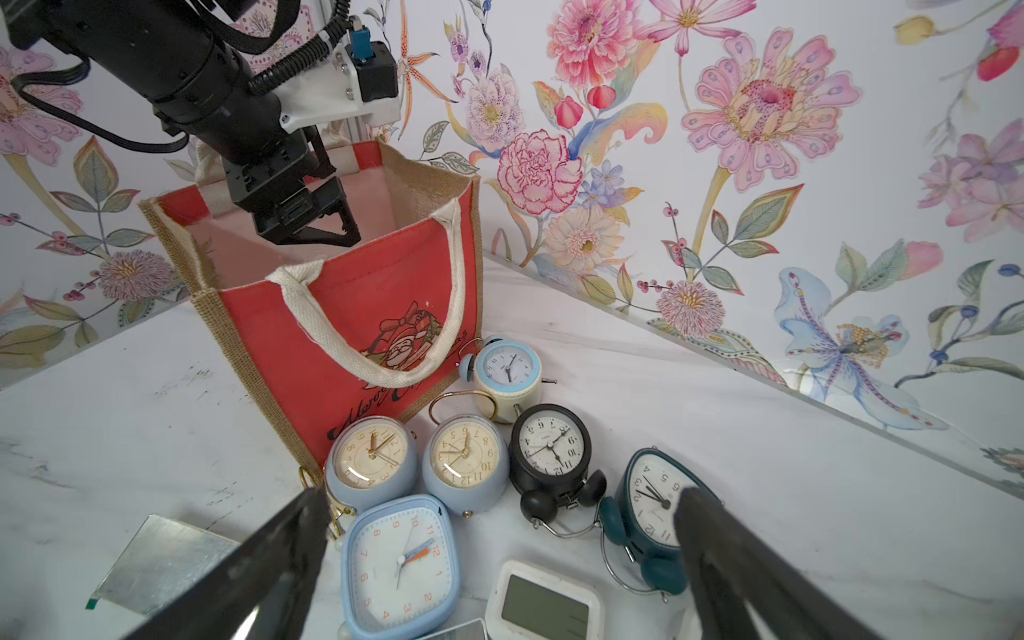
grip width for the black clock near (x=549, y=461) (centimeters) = 8.5
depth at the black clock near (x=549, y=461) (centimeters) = 35.7
